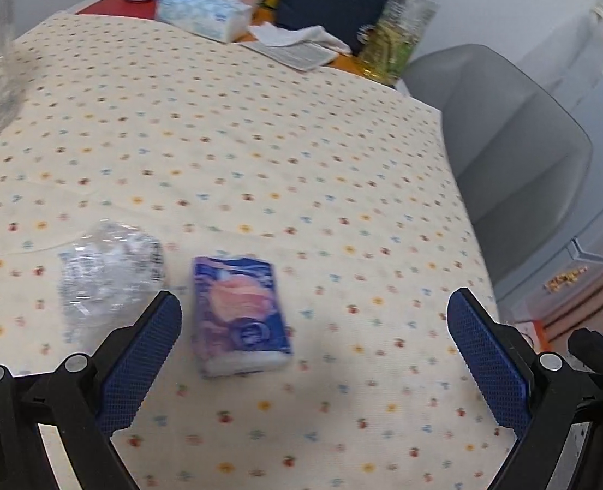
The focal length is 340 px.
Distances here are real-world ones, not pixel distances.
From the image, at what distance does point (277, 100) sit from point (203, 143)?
0.437 feet

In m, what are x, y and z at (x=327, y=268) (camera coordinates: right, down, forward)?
(0.020, 0.018, 0.264)

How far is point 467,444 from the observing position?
0.673 ft

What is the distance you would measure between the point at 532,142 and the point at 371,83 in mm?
359

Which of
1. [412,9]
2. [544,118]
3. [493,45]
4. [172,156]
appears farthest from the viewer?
[493,45]

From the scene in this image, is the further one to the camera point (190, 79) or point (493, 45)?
point (493, 45)

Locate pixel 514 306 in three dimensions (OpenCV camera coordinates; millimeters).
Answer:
(785, 255, 1059)

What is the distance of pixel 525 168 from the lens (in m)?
0.541

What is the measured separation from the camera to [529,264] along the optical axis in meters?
0.999

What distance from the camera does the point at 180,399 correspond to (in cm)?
17.3

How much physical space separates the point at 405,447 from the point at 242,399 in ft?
0.381

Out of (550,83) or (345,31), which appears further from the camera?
(550,83)

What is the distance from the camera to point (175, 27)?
16.19 inches

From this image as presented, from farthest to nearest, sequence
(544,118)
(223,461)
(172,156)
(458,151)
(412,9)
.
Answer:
(458,151), (544,118), (412,9), (172,156), (223,461)

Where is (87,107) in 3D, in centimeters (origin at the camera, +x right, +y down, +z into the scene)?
(-22.0, -13.1, 26.9)

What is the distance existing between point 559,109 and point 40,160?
83.8 cm

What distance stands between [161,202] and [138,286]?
0.088 m

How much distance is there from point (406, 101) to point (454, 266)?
1.064 feet

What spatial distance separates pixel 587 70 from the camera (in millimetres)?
688

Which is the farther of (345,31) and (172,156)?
(345,31)

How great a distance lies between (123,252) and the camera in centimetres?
18.6

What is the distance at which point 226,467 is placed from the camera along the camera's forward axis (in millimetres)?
158

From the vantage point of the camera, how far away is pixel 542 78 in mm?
845
